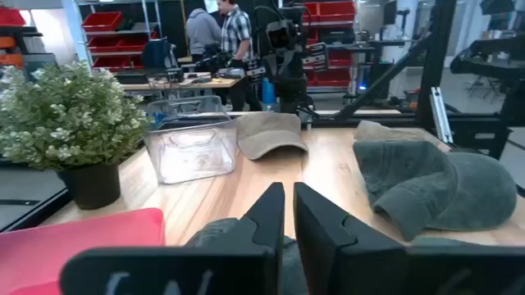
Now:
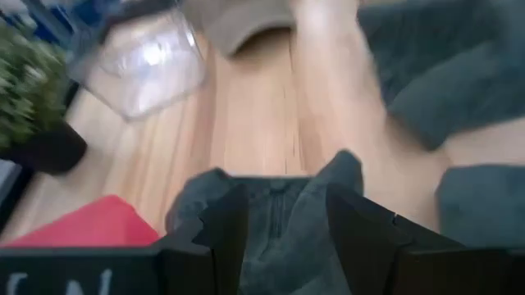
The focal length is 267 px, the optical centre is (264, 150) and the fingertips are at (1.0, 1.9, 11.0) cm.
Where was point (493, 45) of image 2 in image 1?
[443, 174]
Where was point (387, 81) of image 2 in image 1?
[373, 192]
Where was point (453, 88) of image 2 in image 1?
[419, 192]
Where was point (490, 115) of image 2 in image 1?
[447, 222]
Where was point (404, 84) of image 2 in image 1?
[385, 191]
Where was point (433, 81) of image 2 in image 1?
[405, 187]
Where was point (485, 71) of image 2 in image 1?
[440, 186]
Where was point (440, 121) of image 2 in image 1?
[412, 216]
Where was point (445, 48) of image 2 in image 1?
[412, 175]
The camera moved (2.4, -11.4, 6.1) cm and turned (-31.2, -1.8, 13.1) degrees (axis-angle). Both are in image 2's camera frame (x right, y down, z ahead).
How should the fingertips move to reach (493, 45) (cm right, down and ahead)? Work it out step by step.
Same point in image 1: (443, 174)
Lens distortion: small
Corrected for the turn = (443, 174) rotated by (31.2, 1.8, -13.1) degrees = (468, -34)
Disparity in y = -34 − 45 = -79 px
Pixels from centre = -34 − 150 = -184 px
Depth = (focal length × move down − pixels from centre × move ahead) ÷ disparity = (267 × (-11.4) − (-184) × 6.1) ÷ (-79) = (-3043.8 − (-1122.4)) ÷ (-79) = -1921.4 ÷ (-79) = 24.3 cm
Right of the camera ≈ 21.1 cm
Down from the camera ≈ -9.7 cm
Offset = (right, down, depth) − fingertips = (21.1, -9.7, 24.3) − (1.0, 1.9, 11.0) = (20.1, -11.6, 13.3) cm
Would the fingertips close on that exact spot? no
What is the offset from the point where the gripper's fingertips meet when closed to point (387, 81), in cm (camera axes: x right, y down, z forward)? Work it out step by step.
Same point in image 1: (373, 192)
Lens distortion: small
Corrected for the turn = (373, 192) rotated by (31.2, 1.8, -13.1) degrees = (383, 10)
Disparity in y = 10 − 81 = -71 px
Pixels from centre = 10 − 150 = -140 px
Depth = (focal length × move down − pixels from centre × move ahead) ÷ disparity = (267 × (-11.4) − (-140) × 6.1) ÷ (-71) = (-3043.8 − (-854)) ÷ (-71) = -2189.8 ÷ (-71) = 30.8 cm
Right of the camera = (x − centre x) × depth ÷ focal length = (387 − 264) × 30.8 ÷ 267 = 14.2 cm
Down from the camera = (y − centre y) × depth ÷ focal length = (81 − 150) × 30.8 ÷ 267 = -8.0 cm
Offset = (right, down, depth) − fingertips = (14.2, -8.0, 30.8) − (1.0, 1.9, 11.0) = (13.2, -9.9, 19.8) cm
Would the fingertips close on that exact spot? no
